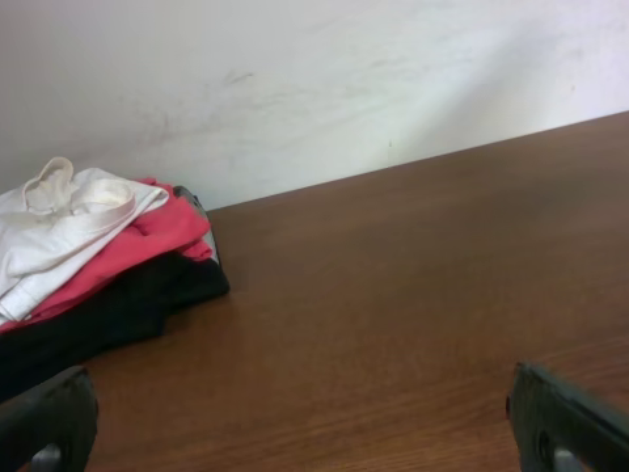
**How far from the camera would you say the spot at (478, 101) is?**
59.8 centimeters or so.

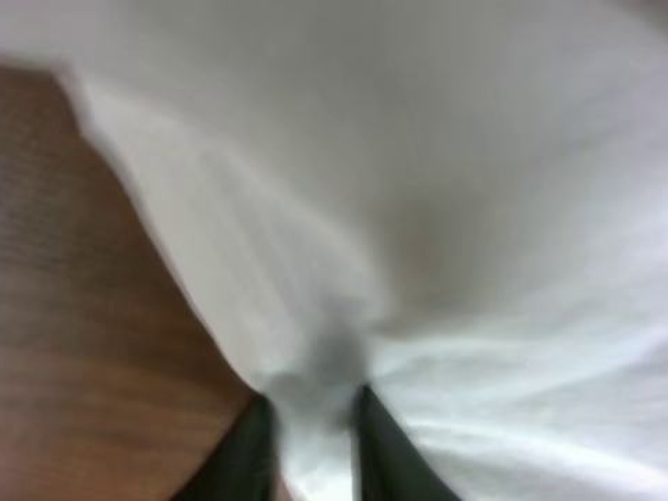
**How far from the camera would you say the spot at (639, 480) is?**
11.4 centimeters or so.

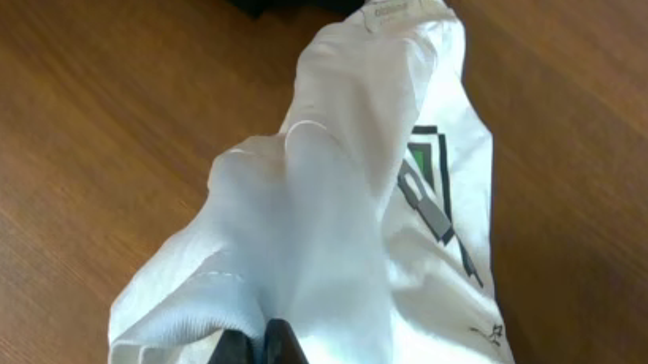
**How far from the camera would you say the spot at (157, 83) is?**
39.4 centimeters or so.

